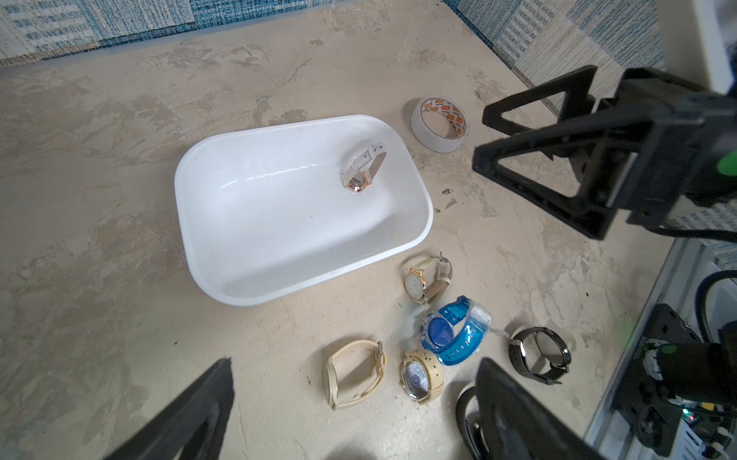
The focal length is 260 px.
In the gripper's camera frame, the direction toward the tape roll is up.
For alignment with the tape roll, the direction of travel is right.
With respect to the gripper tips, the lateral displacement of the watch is 0.6 cm right.
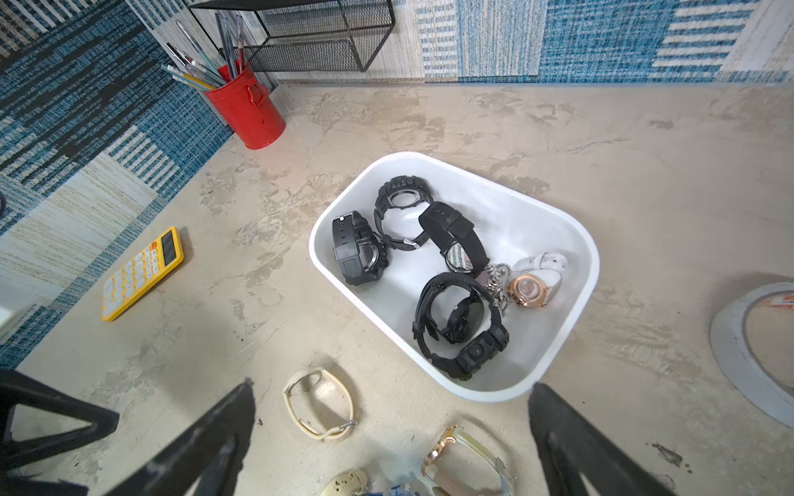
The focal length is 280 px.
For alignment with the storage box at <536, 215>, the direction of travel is right.
